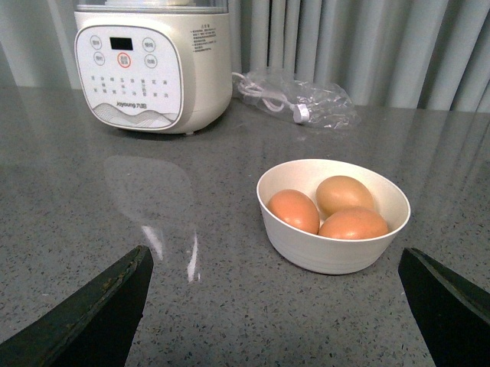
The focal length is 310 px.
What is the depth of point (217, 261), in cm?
24.0
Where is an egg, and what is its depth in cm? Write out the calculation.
Pixel: (289, 204)
Opposite edges: (272, 196), (319, 220)
Apparent size = sqrt((319 - 272)^2 + (220 - 196)^2) = 53 px
Physical size ≈ 4.2 cm
Depth = focal length * physical size / apparent size = 310 * 4.2 / 53 = 24.6 cm
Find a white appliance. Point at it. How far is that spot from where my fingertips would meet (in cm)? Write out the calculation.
Where the fingertips would meet: at (269, 255), depth ≈ 10.0 cm
White appliance: at (154, 57), depth ≈ 37.2 cm
Forward = object depth - fingertip depth = 37.2 - 10.0 = 27.2 cm
Right of the fingertips ≈ -12.0 cm
Down from the fingertips ≈ -18.2 cm
Straight-line distance = sqrt(forward^2 + right^2 + down^2) = sqrt(27.2^2 + (-12.0)^2 + (-18.2)^2) = 34.9 cm
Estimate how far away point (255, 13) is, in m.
0.567
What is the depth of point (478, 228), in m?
0.282
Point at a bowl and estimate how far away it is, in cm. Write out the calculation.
Pixel: (318, 254)
Opposite edges: (262, 216), (409, 216)
Apparent size = 409 - 262 = 147 px
Physical size ≈ 10.5 cm
Depth = focal length * physical size / apparent size = 310 * 10.5 / 147 = 22.1 cm
